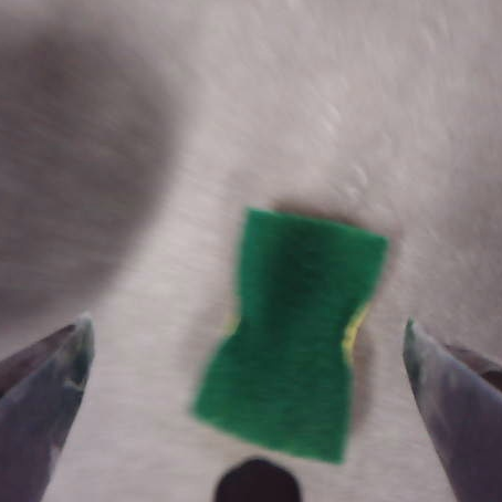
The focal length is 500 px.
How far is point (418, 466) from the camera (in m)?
0.22
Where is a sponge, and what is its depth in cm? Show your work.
Location: (276, 385)
Edges: (265, 446), (313, 219)
Apparent size = √((313 - 265)² + (446 - 219)²) = 232 px
Physical size ≈ 9.7 cm
Distance from the camera = focal length · physical size / apparent size = 500 · 9.7 / 232 = 20.9 cm
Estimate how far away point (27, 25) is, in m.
0.31
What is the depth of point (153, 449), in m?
0.24
